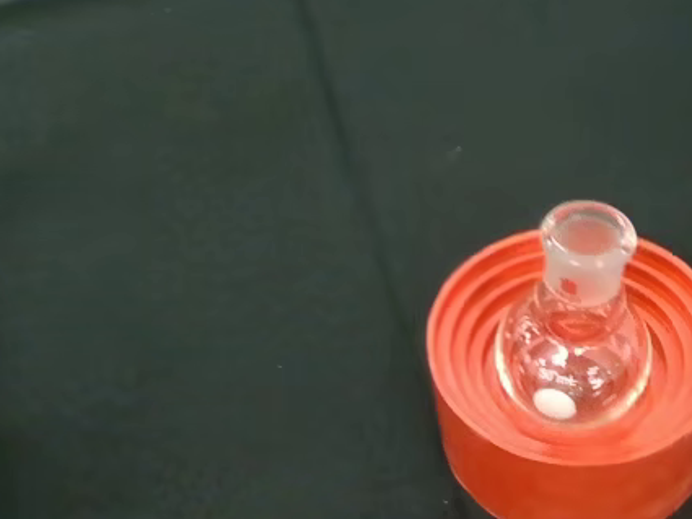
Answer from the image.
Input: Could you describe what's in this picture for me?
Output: A clear round-bodied glass flask with a frosted neck sits in a round, red-orange stand with stepped rings. The stand is at the lower right on a dark, mostly bare surface.
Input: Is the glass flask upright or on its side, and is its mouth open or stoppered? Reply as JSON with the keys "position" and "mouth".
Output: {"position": "upright", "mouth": "open"}
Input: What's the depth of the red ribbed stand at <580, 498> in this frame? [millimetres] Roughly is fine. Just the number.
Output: 303
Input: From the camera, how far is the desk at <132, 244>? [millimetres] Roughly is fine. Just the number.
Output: 441
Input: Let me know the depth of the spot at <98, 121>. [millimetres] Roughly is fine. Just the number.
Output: 499
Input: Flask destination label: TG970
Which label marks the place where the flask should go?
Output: The flask should go to the place labelled TG970.
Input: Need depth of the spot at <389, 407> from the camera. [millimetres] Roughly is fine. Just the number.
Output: 369
